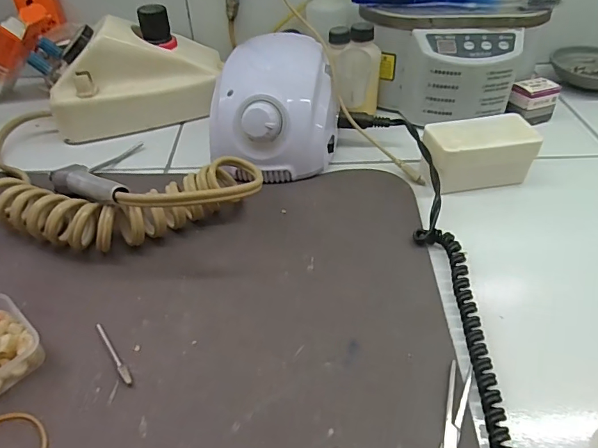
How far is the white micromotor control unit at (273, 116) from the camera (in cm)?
37.7
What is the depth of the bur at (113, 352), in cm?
25.2
